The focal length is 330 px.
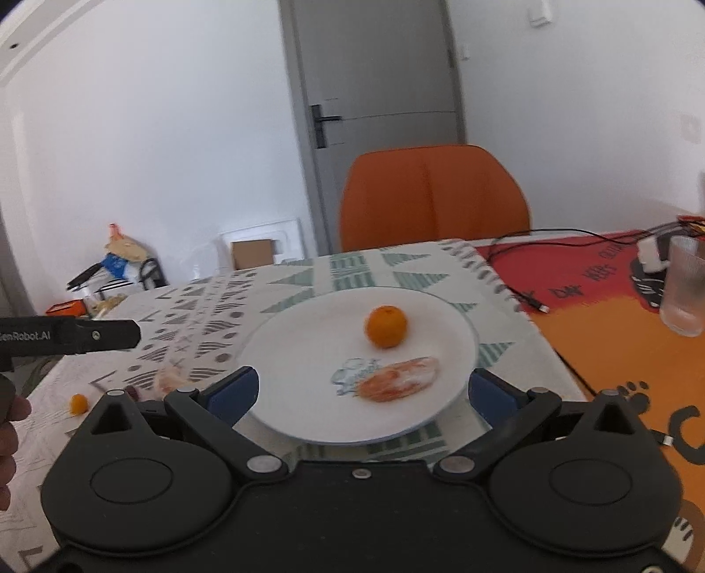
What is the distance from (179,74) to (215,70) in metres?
0.22

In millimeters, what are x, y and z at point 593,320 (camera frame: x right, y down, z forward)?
(268, 34, 311)

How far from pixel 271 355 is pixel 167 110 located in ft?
5.95

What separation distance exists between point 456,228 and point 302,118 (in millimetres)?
1140

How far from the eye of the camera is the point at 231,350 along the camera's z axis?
0.35 meters

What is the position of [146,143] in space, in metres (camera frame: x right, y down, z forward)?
(-1.236, -0.844, 1.448)

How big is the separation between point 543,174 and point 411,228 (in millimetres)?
613

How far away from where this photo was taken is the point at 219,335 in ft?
1.26

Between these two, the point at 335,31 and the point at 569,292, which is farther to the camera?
the point at 335,31

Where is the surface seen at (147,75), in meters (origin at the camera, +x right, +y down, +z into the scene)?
(-1.220, -1.227, 1.260)

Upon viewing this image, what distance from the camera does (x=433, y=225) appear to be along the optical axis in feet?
2.67

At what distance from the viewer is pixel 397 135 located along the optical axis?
1.58 m

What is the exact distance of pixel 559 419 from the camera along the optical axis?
0.07 metres

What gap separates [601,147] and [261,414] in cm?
96.0

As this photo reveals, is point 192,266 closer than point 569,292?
No

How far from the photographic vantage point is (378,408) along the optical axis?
0.811ft

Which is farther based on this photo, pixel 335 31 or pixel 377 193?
pixel 335 31

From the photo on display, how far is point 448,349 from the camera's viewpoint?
0.27m

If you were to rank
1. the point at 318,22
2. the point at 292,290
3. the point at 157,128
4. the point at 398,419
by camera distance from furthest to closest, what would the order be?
1. the point at 157,128
2. the point at 318,22
3. the point at 292,290
4. the point at 398,419

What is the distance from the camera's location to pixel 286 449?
8.82 inches

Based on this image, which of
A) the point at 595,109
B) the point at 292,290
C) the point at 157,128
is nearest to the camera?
the point at 292,290

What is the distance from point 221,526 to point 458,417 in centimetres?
22.4

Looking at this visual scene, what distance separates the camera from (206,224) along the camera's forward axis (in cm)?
170.2
